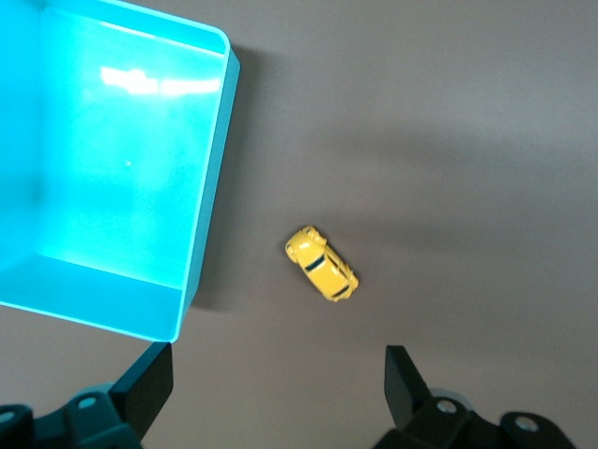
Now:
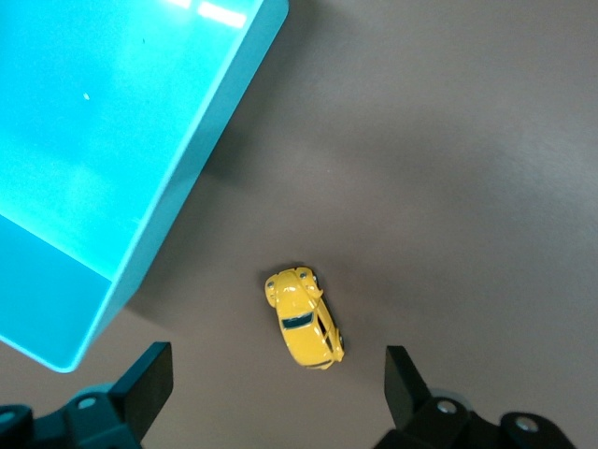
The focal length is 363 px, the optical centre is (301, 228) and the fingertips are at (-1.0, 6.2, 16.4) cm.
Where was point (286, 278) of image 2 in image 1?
[297, 238]
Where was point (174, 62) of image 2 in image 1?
[179, 122]
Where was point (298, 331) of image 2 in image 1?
[317, 270]
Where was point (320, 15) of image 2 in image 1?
[261, 60]
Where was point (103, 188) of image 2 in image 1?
[156, 221]
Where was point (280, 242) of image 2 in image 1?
[286, 216]
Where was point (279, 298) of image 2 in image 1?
[298, 254]
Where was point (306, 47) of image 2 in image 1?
[260, 83]
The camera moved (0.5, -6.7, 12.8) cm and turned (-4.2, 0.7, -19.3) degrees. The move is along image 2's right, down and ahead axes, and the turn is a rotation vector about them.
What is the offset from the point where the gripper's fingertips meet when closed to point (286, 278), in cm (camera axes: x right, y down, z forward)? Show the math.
Match in image 1: (297, 238)
Lens distortion: small
Without the rotation = (297, 238) rotated by (4.2, -0.7, 19.3) degrees = (294, 209)
Disparity in y = 209 - 278 = -69 px
Pixels from centre = 209 - 228 = -19 px
Depth = (focal length * move down - pixels from centre * move ahead) / disparity = (363 * (-6.7) - (-19) * 12.8) / (-69) = (-2432.1 - (-243.2)) / (-69) = -2188.9 / (-69) = 31.7 cm
Right of the camera = (x - centre x) * depth / focal length = (286 - 301) * 31.7 / 363 = -1.3 cm
Down from the camera = (y - centre y) * depth / focal length = (278 - 228) * 31.7 / 363 = 4.4 cm
Offset = (right, down, depth) - fingertips = (-1.3, 4.4, 31.7) - (-1.0, 6.2, 16.4) = (-0.3, -1.8, 15.3) cm
Between the fingers? no
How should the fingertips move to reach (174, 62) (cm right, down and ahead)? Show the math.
Match in image 1: (179, 122)
Lens distortion: small
Without the rotation = (179, 122) rotated by (4.2, -0.7, 19.3) degrees = (218, 56)
Disparity in x = 218 - 174 = 44 px
Pixels from centre = 218 - 301 = -83 px
Depth = (focal length * move right - pixels from centre * move ahead) / disparity = (363 * 0.5 - (-83) * 12.8) / 44 = (181.5 - (-1062.4)) / 44 = 1243.9 / 44 = 28.3 cm
Right of the camera: about -10.0 cm
Down from the camera: about -13.0 cm
Offset = (right, down, depth) - fingertips = (-10.0, -13.0, 28.3) - (-1.0, 6.2, 16.4) = (-9.0, -19.2, 11.9) cm
Between the fingers? no
